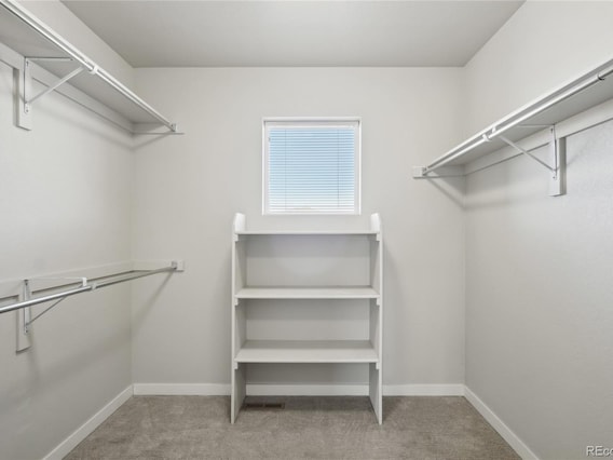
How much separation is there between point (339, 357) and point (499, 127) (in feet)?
5.25

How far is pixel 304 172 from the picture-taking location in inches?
113

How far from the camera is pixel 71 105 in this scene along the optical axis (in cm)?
208

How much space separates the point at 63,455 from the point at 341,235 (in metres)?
2.06

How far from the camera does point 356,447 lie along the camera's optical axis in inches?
82.5

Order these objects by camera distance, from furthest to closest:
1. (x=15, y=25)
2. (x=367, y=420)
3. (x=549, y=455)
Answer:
1. (x=367, y=420)
2. (x=549, y=455)
3. (x=15, y=25)

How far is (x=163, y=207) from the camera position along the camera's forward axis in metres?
2.79

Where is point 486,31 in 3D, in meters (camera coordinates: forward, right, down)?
(2.28, 1.09, -1.20)

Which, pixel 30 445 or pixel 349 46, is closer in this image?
pixel 30 445

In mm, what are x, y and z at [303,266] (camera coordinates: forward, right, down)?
(2778, -19, 266)

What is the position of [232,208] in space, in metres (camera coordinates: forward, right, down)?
(2.79, -0.54, -0.16)

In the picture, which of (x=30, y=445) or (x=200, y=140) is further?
(x=200, y=140)

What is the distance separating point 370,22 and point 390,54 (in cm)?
43

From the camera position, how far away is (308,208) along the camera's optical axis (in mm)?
2867

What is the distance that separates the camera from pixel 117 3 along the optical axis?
2.04 meters

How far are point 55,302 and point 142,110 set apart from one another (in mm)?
1265

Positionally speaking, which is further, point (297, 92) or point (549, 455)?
point (297, 92)

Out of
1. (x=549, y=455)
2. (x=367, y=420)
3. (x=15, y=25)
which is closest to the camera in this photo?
(x=15, y=25)

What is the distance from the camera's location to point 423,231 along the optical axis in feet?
9.06

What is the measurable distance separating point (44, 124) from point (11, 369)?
1.15 meters

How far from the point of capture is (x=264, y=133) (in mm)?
2840

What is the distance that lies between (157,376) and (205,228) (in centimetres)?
114

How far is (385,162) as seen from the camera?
2773 millimetres
